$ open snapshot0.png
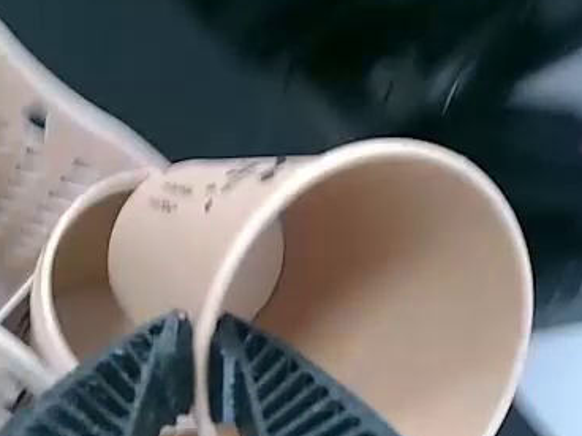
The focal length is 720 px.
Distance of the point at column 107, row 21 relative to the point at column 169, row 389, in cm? Approx. 35.5 centimeters.
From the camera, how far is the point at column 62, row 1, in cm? Approx. 41.6 centimeters.
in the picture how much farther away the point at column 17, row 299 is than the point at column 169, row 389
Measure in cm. Approx. 22.0 centimeters.
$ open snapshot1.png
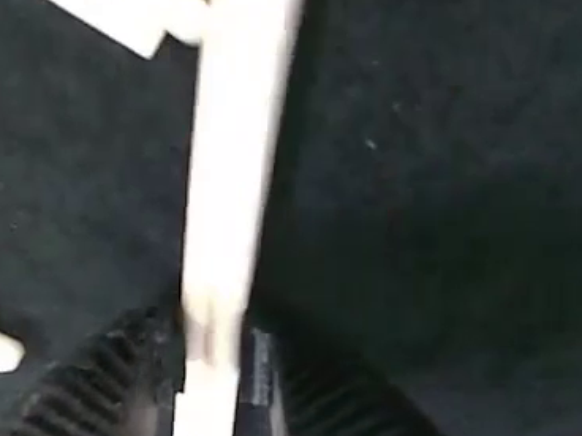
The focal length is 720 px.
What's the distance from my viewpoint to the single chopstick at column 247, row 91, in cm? Approx. 10.1 centimeters.
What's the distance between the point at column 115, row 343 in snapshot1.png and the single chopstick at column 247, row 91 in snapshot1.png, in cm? Approx. 4.5 centimeters.
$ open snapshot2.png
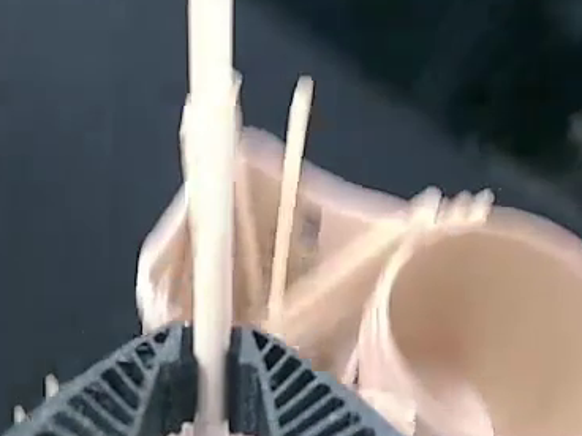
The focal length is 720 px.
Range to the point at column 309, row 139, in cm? Approx. 44.0 centimeters.
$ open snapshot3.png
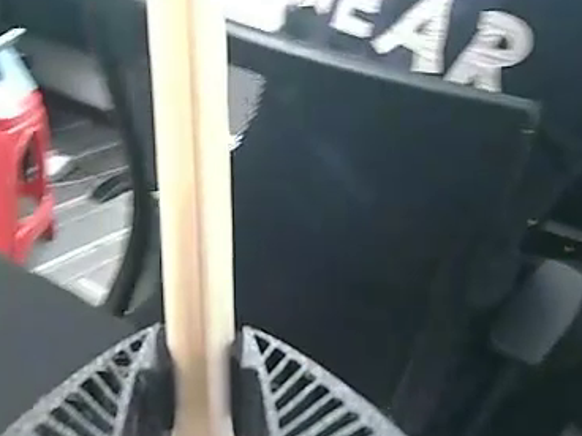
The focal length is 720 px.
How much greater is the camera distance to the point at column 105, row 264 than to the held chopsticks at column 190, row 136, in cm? Approx. 158.2 centimeters.
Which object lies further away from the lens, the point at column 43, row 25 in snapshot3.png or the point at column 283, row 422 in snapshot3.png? The point at column 43, row 25 in snapshot3.png.
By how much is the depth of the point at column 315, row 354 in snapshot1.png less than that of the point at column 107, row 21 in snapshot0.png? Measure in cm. 31.2 centimeters.
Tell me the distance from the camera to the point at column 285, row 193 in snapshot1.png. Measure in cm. Approx. 11.2 centimeters.
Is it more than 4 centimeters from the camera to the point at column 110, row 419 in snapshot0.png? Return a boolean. True
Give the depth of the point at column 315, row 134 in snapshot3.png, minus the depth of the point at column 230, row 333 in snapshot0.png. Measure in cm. 50.7 centimeters.
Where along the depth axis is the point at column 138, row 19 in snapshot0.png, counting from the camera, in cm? Approx. 44.1 centimeters.
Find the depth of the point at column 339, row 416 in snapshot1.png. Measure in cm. Approx. 10.2 centimeters.
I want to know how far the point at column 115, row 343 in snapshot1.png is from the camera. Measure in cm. Approx. 11.1 centimeters.
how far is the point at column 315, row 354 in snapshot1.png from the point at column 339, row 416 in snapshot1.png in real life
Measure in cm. Approx. 1.6 centimeters.
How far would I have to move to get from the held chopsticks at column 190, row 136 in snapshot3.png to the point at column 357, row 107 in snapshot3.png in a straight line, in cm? Approx. 49.0 centimeters.
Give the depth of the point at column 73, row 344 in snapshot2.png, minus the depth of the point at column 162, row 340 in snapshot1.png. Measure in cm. 23.2 centimeters.
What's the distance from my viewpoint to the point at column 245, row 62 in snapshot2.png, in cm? Approx. 46.0 centimeters.
